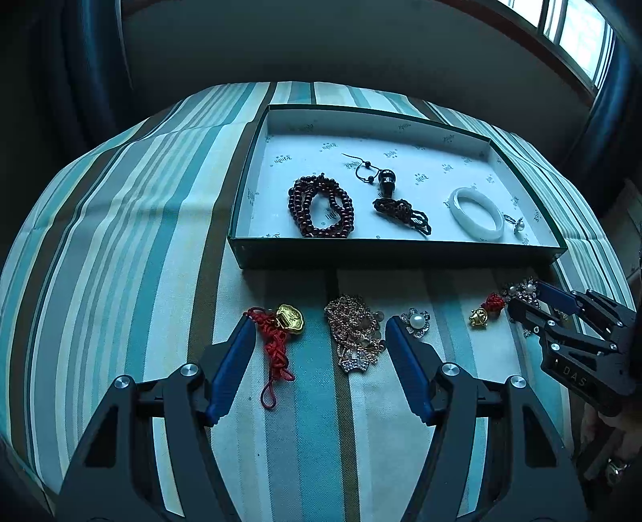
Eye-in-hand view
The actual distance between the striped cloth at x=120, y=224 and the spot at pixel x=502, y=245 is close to 34 centimetres.
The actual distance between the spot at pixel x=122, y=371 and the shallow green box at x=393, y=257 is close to 20 centimetres.
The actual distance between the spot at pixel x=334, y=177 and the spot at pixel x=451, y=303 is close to 15 centimetres.
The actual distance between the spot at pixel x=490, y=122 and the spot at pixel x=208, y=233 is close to 106 centimetres.
